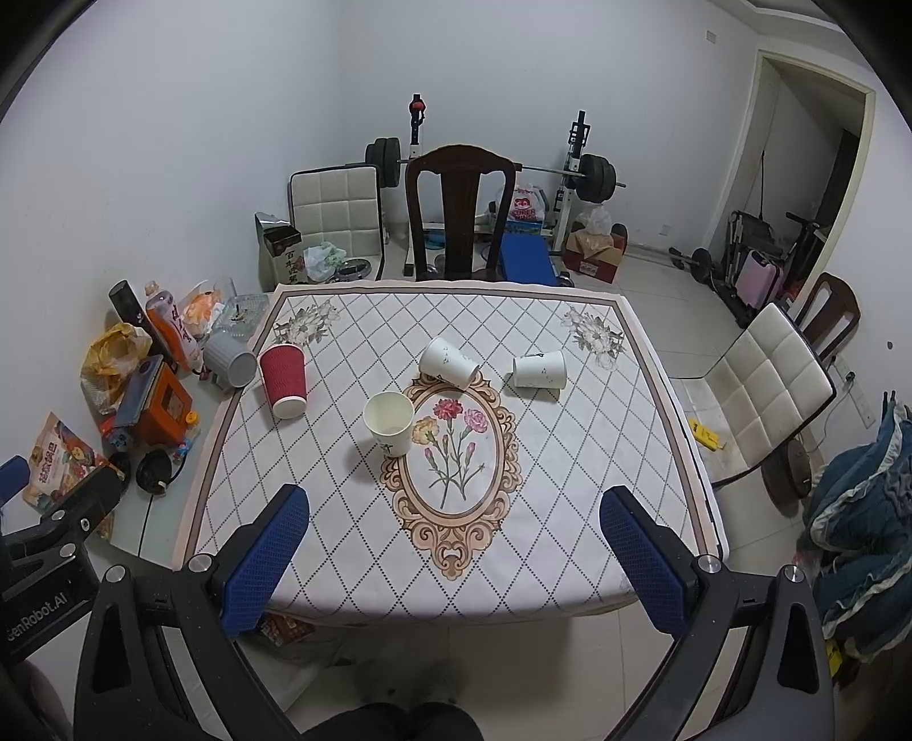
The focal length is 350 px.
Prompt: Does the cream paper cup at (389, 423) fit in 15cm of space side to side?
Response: yep

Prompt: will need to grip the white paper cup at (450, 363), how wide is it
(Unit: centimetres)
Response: I'd say 5.9cm.

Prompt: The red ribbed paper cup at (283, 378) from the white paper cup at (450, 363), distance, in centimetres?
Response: Just about 28.6cm.

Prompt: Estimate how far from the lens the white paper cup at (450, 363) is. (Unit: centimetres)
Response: Approximately 59.1cm.

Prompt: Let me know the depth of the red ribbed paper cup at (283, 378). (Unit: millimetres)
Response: The red ribbed paper cup at (283, 378) sits about 540mm away.

